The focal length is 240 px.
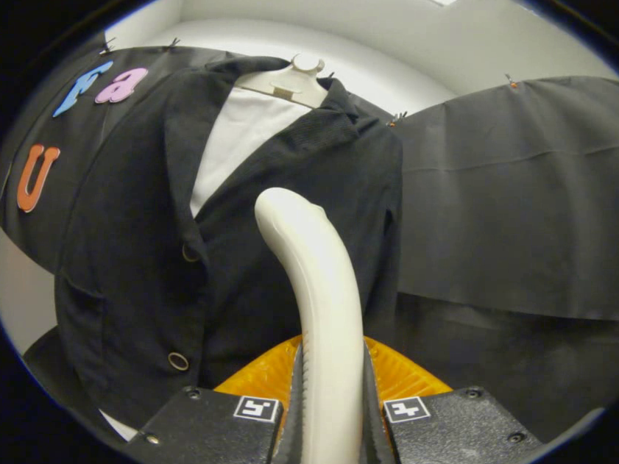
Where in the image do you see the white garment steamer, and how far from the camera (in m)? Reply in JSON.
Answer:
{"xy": [319, 298], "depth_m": 0.110}

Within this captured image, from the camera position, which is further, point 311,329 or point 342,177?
point 342,177

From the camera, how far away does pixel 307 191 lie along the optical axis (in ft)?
0.786

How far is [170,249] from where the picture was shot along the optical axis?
0.189 meters

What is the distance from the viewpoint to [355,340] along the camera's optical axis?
10.0 centimetres

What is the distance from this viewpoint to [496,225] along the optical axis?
0.364 meters

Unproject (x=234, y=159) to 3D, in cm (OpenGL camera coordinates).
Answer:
(-7.9, 8.5, -22.5)

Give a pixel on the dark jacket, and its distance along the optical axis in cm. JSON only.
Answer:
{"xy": [170, 247], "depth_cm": 18.9}

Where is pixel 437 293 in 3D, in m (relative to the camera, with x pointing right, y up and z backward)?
(0.277, -0.154, -0.447)

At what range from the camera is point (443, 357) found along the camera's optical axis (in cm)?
37.3

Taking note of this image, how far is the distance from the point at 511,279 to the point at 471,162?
334 millimetres

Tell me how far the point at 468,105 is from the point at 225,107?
66.7cm

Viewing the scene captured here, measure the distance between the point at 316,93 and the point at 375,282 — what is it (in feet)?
1.044

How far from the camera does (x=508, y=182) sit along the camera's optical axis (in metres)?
0.351

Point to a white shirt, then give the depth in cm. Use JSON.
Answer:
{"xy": [236, 140], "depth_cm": 23.3}

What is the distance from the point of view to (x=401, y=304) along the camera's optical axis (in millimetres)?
533

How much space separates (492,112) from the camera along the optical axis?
0.397 metres

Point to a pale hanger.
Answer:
[291,84]

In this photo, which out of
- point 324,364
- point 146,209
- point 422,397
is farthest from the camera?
point 146,209

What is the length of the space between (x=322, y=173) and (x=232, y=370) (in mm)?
252

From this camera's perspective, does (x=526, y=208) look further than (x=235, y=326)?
Yes
